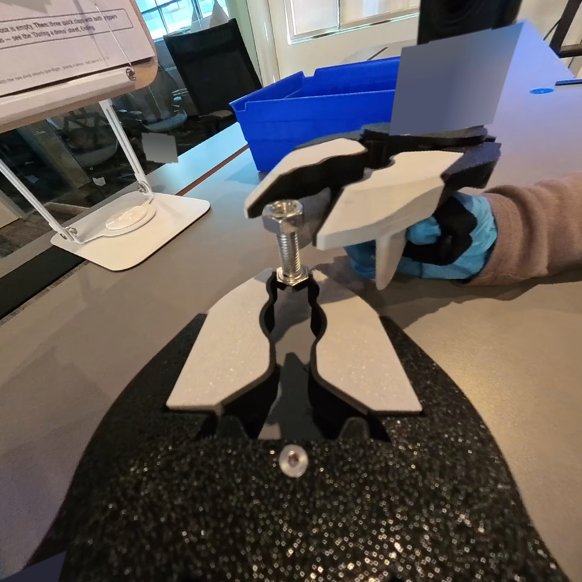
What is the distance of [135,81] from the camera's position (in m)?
0.31

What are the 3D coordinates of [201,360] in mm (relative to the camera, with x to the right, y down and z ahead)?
(-28, 22, 76)

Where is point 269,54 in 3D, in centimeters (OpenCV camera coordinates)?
(-29.8, -334.6, 345.3)

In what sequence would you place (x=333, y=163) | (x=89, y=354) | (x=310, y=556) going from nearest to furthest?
(x=310, y=556) → (x=333, y=163) → (x=89, y=354)

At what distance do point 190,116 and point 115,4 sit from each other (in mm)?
3381

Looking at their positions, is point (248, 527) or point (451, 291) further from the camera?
point (451, 291)

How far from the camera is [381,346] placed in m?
0.08

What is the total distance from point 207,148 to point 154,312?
1.667ft

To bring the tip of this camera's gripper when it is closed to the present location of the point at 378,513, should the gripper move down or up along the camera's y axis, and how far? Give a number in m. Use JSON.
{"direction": "down", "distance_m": 0.048}

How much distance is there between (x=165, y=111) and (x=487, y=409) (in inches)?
152.29

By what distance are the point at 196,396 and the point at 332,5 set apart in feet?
15.38

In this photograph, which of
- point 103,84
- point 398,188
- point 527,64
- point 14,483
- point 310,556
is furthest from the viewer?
point 527,64

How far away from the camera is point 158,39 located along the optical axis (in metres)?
3.47

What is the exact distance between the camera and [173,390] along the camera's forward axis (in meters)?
0.07

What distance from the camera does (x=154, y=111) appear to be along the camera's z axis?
2.86 m

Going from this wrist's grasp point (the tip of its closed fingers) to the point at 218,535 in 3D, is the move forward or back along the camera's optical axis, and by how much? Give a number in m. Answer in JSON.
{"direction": "back", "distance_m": 0.104}

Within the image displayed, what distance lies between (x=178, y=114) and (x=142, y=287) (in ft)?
10.95

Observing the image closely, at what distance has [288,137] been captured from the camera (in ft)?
1.17

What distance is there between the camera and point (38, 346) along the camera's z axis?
23.4cm

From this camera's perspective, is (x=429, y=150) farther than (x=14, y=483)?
No

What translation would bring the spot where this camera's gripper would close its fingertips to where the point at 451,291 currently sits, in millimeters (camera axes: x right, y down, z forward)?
(130, 9, 54)

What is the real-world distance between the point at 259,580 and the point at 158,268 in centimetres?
30.4

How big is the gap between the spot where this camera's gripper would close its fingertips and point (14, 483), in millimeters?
220

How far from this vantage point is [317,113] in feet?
1.01

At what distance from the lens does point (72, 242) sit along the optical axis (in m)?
0.36

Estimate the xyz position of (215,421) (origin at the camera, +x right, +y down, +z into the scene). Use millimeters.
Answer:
(-19, 34, 63)

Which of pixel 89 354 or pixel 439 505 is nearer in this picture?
pixel 439 505
